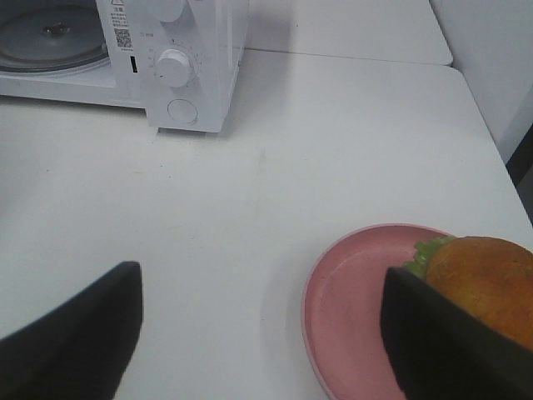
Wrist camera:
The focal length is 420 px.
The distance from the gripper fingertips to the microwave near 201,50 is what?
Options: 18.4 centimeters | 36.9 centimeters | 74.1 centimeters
36.9 centimeters
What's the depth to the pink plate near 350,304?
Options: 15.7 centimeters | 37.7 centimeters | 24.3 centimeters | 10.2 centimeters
37.7 centimeters
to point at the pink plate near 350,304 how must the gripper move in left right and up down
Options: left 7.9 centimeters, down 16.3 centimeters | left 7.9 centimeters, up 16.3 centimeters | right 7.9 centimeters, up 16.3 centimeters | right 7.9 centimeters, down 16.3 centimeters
right 7.9 centimeters, down 16.3 centimeters
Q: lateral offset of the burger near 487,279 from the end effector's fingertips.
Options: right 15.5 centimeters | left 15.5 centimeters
right 15.5 centimeters
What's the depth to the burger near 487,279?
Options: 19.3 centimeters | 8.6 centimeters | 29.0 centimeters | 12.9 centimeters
29.0 centimeters
